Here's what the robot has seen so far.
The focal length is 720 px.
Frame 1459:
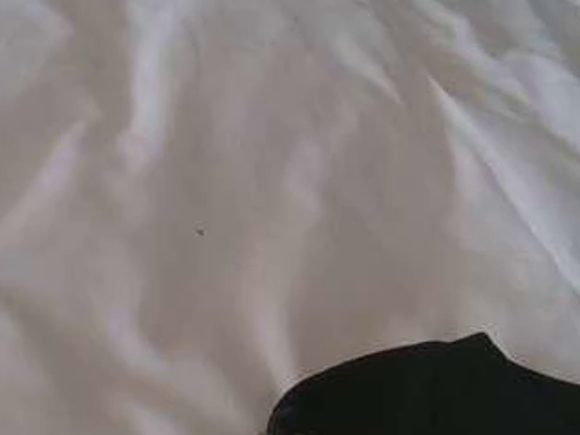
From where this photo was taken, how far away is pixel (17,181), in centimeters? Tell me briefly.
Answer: The photo places pixel (17,181) at a depth of 30.6 centimetres.
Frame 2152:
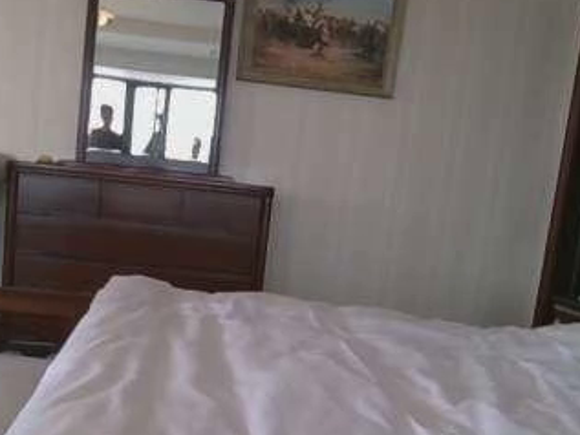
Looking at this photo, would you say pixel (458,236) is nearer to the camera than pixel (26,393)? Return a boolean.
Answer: false
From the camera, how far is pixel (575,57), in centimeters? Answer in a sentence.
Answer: Seen from the camera, pixel (575,57) lies at a depth of 393.5 centimetres.
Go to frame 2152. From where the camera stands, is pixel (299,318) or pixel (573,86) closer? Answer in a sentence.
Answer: Of pixel (573,86) and pixel (299,318), the one nearer the lens is pixel (299,318).
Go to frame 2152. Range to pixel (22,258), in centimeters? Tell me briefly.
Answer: From the lens, pixel (22,258) is about 307.6 centimetres away.
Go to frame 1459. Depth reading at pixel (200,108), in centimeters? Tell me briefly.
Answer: Measured from the camera, pixel (200,108) is 40.9 centimetres away.
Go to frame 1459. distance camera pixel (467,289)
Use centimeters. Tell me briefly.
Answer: Pixel (467,289) lies at roughly 34.4 centimetres from the camera.
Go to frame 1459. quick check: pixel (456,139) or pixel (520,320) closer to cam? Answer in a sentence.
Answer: Between pixel (456,139) and pixel (520,320), the one that comes first in depth is pixel (520,320).
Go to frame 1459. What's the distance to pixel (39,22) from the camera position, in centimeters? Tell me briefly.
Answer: The photo places pixel (39,22) at a depth of 46.3 centimetres.
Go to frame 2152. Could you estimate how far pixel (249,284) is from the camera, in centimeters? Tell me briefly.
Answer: Judging by eye, pixel (249,284) is 324.3 centimetres from the camera.
